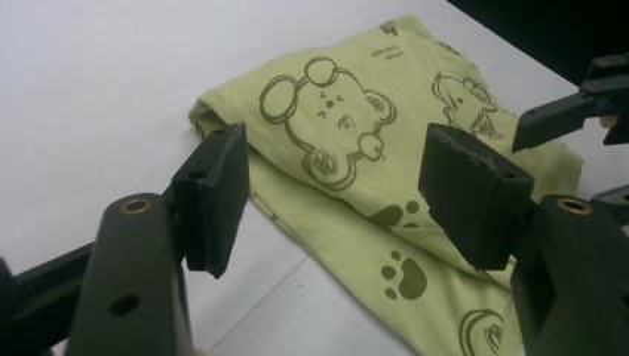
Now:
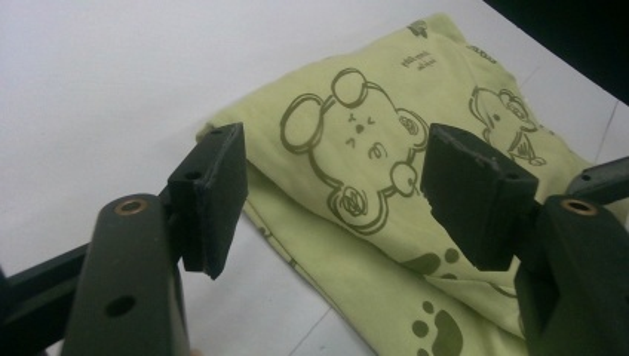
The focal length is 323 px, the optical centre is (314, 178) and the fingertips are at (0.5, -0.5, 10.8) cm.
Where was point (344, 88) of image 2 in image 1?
[316, 71]
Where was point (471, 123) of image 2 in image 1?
[433, 102]
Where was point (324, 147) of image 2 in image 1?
[298, 118]
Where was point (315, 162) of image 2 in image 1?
[290, 130]
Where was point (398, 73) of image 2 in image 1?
[367, 62]
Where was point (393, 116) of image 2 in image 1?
[361, 95]
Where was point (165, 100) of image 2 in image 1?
[161, 87]
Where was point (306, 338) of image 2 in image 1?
[286, 278]
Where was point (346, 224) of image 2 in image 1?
[319, 183]
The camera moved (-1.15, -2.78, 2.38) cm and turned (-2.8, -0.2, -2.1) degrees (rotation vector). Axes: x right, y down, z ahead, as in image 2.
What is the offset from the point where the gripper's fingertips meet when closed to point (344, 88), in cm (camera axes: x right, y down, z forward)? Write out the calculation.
Match in image 1: (316, 71)
Lens distortion: small
With the camera's turn undone = (316, 71) rotated by (2.8, 0.2, 2.1) degrees = (321, 53)
Shift in y = 53 − 88 = -35 px
Pixels from centre = 53 − 178 = -125 px
Depth = (focal length × move down − pixels from centre × move ahead) / shift = (323 × (-2.78) − (-125) × 2.38) / (-35) = (-897.94 − (-297.5)) / (-35) = -600.44 / (-35) = 17.2 cm
Right of the camera = (x − centre x) × depth / focal length = (344 − 314) × 17.2 / 323 = 1.6 cm
Down from the camera = (y − centre y) × depth / focal length = (88 − 178) × 17.2 / 323 = -4.8 cm
Offset = (right, down, depth) − fingertips = (1.6, -4.8, 17.2) − (0.5, -0.5, 10.8) = (1.1, -4.3, 6.4) cm
Is that point where the fingertips would close? no
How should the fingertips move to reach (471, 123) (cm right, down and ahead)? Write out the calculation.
Match in image 1: (433, 102)
Lens distortion: small
With the camera's turn undone = (433, 102) rotated by (2.8, 0.2, 2.1) degrees = (439, 90)
Shift in y = 90 − 123 = -33 px
Pixels from centre = 90 − 178 = -88 px
Depth = (focal length × move down − pixels from centre × move ahead) / shift = (323 × (-2.78) − (-88) × 2.38) / (-33) = (-897.94 − (-209.44)) / (-33) = -688.5 / (-33) = 20.9 cm
Right of the camera = (x − centre x) × depth / focal length = (471 − 314) × 20.9 / 323 = 10.2 cm
Down from the camera = (y − centre y) × depth / focal length = (123 − 178) × 20.9 / 323 = -3.6 cm
Offset = (right, down, depth) − fingertips = (10.2, -3.6, 20.9) − (0.5, -0.5, 10.8) = (9.7, -3.1, 10.1) cm
Is that point where the fingertips would close? no
